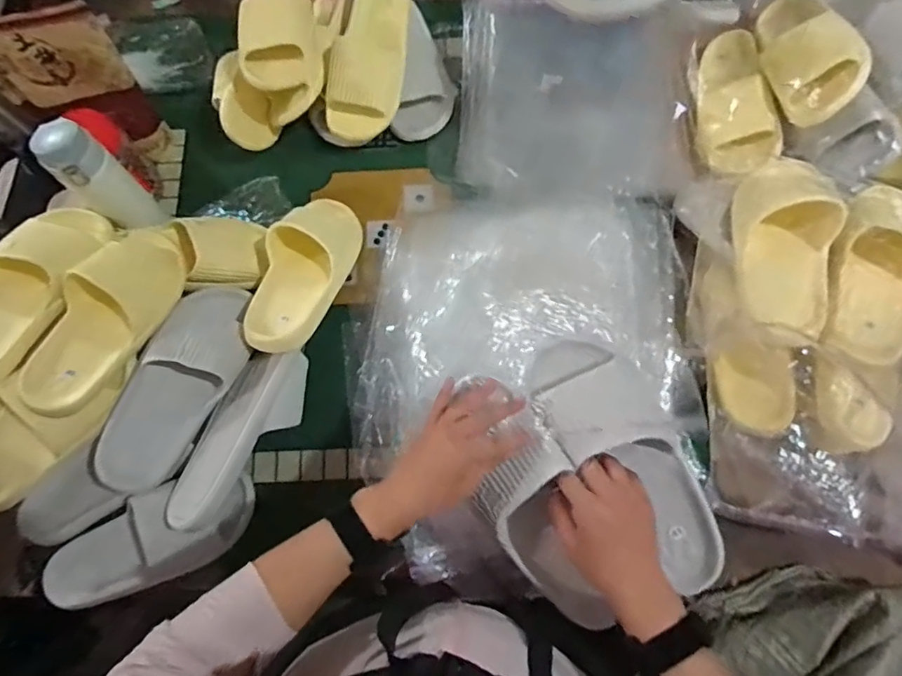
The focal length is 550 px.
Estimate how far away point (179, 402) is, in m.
0.638
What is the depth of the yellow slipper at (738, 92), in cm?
82.7
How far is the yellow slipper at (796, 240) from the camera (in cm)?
62.9
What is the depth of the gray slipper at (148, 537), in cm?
66.2
